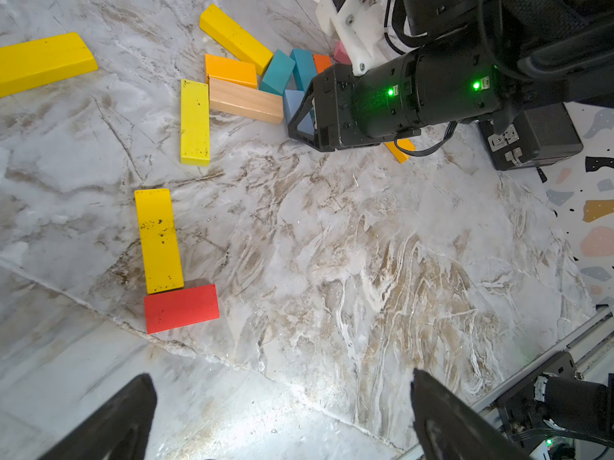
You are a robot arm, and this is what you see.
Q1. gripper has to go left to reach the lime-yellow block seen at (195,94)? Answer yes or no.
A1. yes

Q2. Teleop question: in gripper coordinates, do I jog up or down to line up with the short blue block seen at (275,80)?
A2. up

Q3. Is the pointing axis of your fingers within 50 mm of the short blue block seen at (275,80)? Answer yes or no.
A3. no

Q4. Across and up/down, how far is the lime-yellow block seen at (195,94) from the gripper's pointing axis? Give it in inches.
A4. 3.7 to the left / 3.7 up

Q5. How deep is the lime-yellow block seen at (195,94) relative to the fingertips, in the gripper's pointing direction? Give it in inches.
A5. 10.1

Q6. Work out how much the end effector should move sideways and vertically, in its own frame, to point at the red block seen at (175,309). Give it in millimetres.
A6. 92 to the left / 63 down

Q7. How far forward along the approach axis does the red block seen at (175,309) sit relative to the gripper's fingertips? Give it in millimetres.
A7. 111

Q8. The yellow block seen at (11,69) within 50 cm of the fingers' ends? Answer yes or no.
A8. yes

